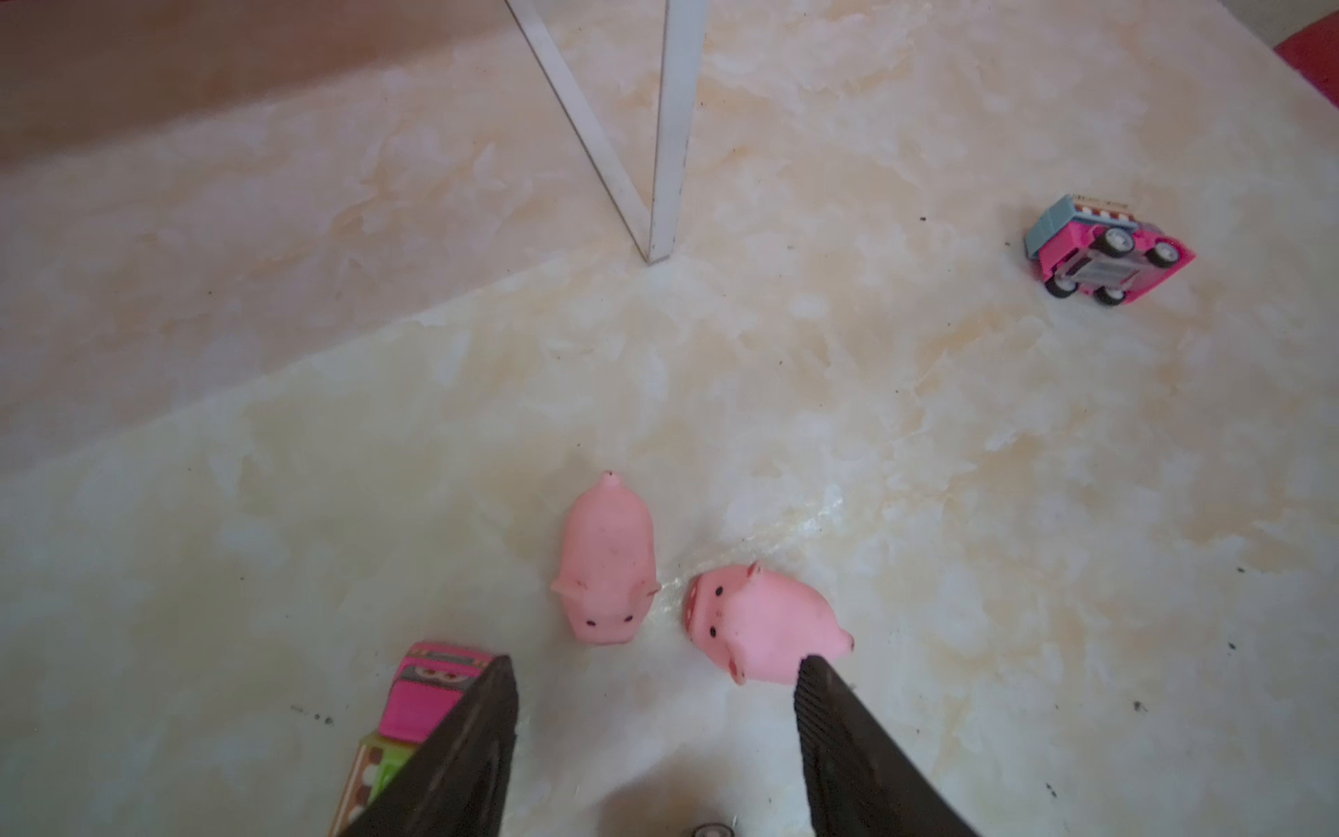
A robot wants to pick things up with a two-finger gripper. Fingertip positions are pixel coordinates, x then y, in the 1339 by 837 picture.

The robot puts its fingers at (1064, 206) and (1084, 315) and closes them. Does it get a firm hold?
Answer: Yes

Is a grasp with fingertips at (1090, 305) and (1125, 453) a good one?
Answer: No

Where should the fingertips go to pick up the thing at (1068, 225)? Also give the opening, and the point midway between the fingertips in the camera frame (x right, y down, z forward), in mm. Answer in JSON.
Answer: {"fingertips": [[1049, 320], [1068, 190]], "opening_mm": 76, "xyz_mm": [187, -68, 219]}

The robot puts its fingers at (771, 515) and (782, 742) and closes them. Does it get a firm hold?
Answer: Yes

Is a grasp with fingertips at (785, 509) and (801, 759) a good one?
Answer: Yes

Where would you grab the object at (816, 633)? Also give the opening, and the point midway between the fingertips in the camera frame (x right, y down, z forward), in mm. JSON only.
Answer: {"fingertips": [[757, 532], [761, 718]], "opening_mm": 55, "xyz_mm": [34, 68, 160]}

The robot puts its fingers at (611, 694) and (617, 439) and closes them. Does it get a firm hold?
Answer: Yes

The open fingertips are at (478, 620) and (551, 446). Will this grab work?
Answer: No

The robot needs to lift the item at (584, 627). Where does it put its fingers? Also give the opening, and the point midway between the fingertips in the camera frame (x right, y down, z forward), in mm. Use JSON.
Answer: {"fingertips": [[517, 575], [693, 542]], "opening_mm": 61, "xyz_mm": [-18, 49, 162]}

